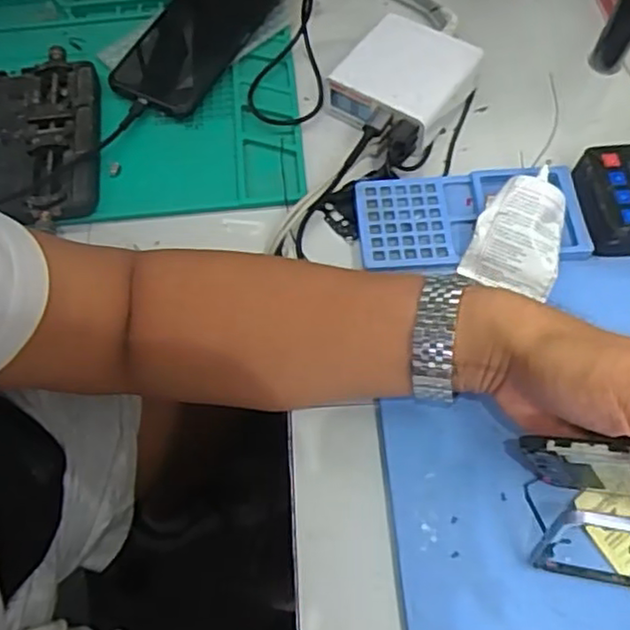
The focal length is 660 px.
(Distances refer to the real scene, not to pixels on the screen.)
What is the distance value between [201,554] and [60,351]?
0.76 metres

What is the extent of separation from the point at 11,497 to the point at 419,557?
1.079 feet

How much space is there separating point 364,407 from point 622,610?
169 millimetres

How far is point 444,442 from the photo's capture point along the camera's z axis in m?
0.39

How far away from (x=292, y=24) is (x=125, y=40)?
14.0 cm

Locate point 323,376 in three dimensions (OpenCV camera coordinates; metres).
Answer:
(0.005, 0.034, 0.367)

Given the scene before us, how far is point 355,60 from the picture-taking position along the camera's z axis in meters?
0.48

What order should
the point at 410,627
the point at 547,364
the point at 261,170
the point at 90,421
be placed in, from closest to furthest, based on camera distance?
the point at 547,364
the point at 410,627
the point at 261,170
the point at 90,421

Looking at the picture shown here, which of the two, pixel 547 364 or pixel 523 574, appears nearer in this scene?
pixel 547 364

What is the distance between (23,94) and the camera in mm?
509

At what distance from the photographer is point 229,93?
51.7 centimetres

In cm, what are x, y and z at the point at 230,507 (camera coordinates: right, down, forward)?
(-13.1, 29.8, 102.9)

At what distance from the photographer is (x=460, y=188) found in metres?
0.46

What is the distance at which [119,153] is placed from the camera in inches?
19.39

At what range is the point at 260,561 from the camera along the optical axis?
3.450 ft

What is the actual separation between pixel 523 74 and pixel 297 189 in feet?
0.71

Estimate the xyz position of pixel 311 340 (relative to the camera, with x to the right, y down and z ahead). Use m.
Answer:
(-0.002, 0.014, 0.360)

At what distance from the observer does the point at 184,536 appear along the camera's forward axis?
1.02 metres

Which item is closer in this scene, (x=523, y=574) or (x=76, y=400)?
(x=523, y=574)

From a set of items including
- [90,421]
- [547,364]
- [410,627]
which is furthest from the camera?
[90,421]

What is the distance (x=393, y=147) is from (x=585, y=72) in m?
0.18

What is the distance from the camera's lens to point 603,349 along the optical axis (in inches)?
10.98

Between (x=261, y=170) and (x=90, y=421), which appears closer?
(x=261, y=170)
